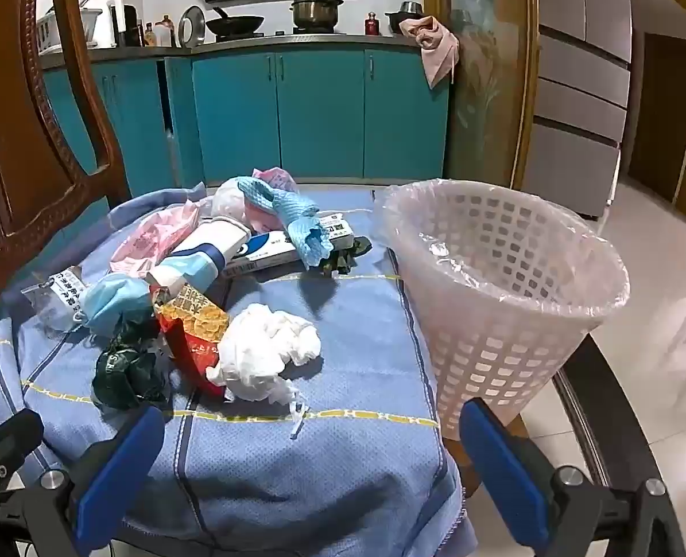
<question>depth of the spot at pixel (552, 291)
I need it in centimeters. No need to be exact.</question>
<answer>42 centimetres</answer>
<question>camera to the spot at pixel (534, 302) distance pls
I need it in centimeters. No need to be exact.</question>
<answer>23 centimetres</answer>
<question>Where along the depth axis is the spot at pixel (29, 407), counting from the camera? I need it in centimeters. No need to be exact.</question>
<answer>18 centimetres</answer>
